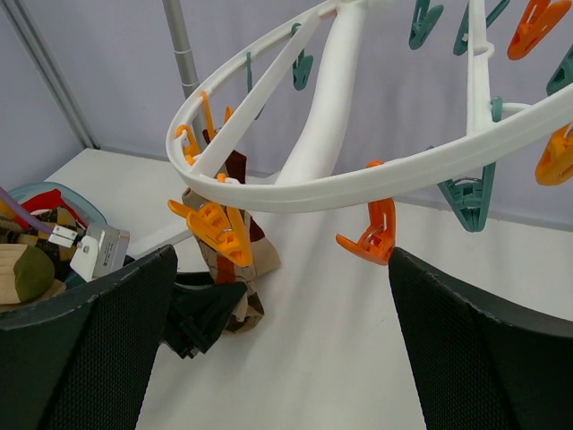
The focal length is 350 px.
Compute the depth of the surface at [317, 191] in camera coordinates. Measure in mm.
155 mm.
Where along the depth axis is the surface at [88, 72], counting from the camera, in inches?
28.8 in.
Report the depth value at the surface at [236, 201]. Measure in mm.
182 mm.
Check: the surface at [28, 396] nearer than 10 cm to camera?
Yes.
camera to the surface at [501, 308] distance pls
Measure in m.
0.085 m.
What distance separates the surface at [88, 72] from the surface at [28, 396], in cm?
83.2 cm.
